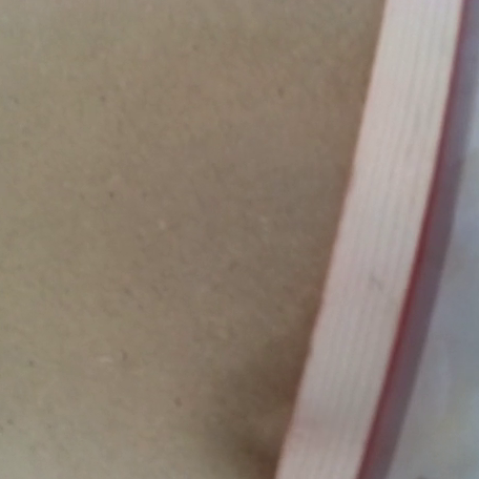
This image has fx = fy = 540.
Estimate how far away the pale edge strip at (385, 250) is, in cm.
12.3
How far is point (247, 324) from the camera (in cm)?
13.2
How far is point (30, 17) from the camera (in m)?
0.173
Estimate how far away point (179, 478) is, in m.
0.133
